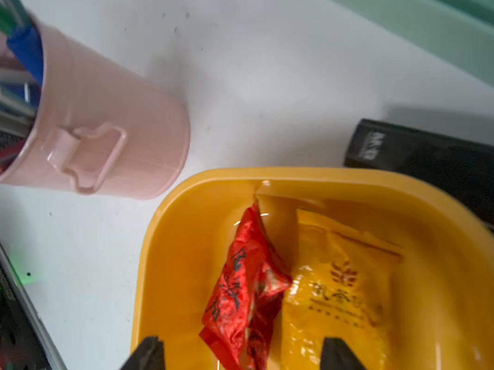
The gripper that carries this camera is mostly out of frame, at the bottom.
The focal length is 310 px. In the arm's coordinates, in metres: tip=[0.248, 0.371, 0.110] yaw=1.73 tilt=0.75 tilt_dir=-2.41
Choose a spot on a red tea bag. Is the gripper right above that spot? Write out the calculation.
Red tea bag: at (246, 292)
Where the gripper would land: (296, 306)
Offset right in the image ≈ -0.023 m
Offset up in the image ≈ 0.007 m
Image right, in the arm's axes = (cos(yaw), sin(yaw)) = (cos(1.73), sin(1.73)) = (-0.159, 0.987)
Image up, in the arm's axes = (-sin(yaw), cos(yaw)) = (-0.987, -0.159)
Move = offset right * image right + offset up * image up = -0.023 * (-0.159, 0.987) + 0.007 * (-0.987, -0.159) = (-0.003, -0.024) m
Goal = tip + move = (0.248, 0.371) + (-0.003, -0.024) = (0.245, 0.347) m
Length of the move = sqrt((-0.003)^2 + (-0.024)^2) = 0.024 m
Lined up (within 0.02 m)? 0.024 >= 0.02, so no
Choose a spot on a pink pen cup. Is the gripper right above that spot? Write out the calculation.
Pink pen cup: at (102, 132)
Where the gripper would land: (296, 306)
Offset right in the image ≈ -0.095 m
Offset up in the image ≈ 0.084 m
Image right, in the arm's axes = (cos(yaw), sin(yaw)) = (cos(1.73), sin(1.73)) = (-0.159, 0.987)
Image up, in the arm's axes = (-sin(yaw), cos(yaw)) = (-0.987, -0.159)
Move = offset right * image right + offset up * image up = -0.095 * (-0.159, 0.987) + 0.084 * (-0.987, -0.159) = (-0.068, -0.107) m
Goal = tip + move = (0.248, 0.371) + (-0.068, -0.107) = (0.180, 0.264) m
Length of the move = sqrt((-0.068)^2 + (-0.107)^2) = 0.127 m
Lined up (within 0.02 m)? 0.127 >= 0.02, so no
